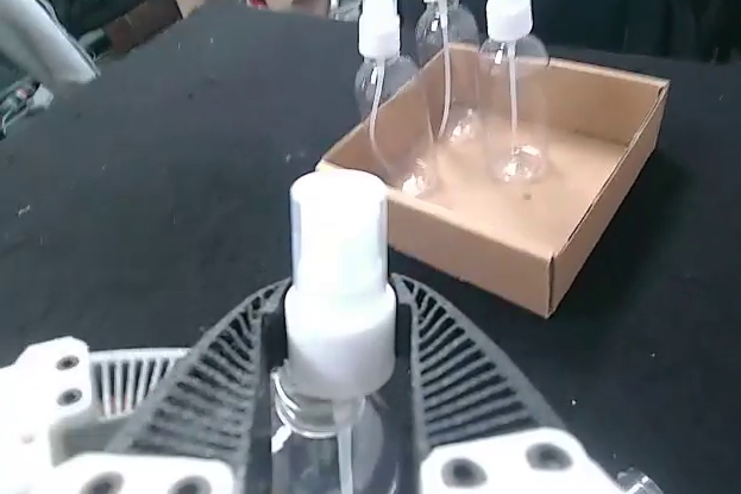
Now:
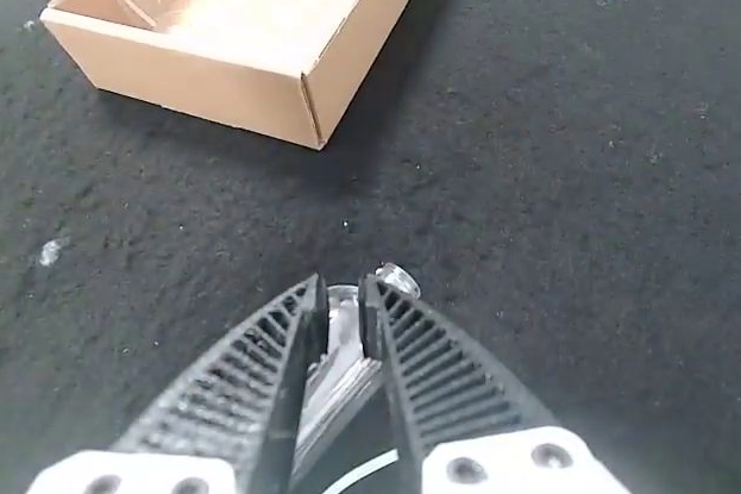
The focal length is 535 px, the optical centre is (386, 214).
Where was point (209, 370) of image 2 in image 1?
on the gripper
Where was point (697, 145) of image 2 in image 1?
out of view
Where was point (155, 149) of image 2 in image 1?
hidden
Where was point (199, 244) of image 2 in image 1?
hidden
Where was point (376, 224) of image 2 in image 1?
[608, 411]
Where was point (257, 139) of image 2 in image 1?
[483, 296]
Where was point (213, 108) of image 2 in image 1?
[447, 262]
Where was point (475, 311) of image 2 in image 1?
out of view
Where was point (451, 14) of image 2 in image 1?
[686, 192]
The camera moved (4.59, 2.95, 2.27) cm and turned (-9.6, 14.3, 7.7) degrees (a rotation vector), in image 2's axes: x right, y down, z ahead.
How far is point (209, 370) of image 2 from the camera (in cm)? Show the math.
Match in image 1: it moves with the camera, so can't triangulate
Estimated depth ≈ 9.9 cm
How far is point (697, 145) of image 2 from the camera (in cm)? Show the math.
Match in image 1: out of view, so can't triangulate
Estimated depth ≈ 23.9 cm
